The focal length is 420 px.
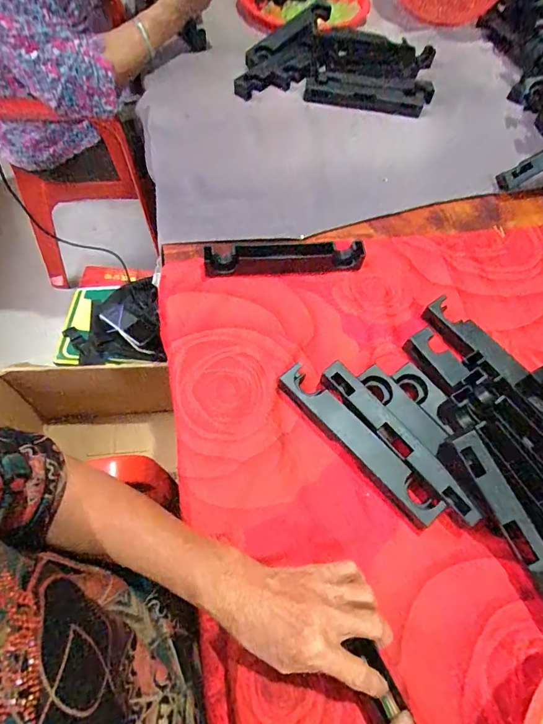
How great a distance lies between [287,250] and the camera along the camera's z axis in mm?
511

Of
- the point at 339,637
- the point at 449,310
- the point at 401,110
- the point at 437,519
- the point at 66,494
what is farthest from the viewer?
the point at 401,110

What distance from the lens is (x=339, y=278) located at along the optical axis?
0.520m

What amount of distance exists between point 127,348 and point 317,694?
29.90 inches

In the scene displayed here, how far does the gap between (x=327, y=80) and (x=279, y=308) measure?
0.462m

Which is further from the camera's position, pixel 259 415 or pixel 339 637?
pixel 259 415

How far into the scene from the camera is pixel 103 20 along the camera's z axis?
2.778 feet

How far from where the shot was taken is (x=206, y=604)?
0.317 meters

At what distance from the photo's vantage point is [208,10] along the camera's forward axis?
74.7cm

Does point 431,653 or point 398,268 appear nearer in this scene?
point 431,653

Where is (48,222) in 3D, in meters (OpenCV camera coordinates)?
(-0.548, -0.343, 1.021)

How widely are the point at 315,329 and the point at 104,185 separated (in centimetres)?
68.2

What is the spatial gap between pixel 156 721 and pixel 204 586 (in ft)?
0.302

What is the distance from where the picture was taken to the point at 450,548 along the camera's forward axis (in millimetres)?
384

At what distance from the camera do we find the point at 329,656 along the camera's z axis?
0.286 metres

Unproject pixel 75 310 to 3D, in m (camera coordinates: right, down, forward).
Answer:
(-0.488, -0.127, 1.035)

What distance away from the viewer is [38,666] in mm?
202

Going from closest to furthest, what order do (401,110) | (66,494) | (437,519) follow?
1. (66,494)
2. (437,519)
3. (401,110)

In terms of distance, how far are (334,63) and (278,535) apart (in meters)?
0.782

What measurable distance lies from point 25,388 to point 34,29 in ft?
1.999

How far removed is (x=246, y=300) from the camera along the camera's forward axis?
19.41 inches

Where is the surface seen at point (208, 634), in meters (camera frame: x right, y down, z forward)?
(-0.056, 0.240, 0.367)

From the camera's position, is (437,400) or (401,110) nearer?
(437,400)
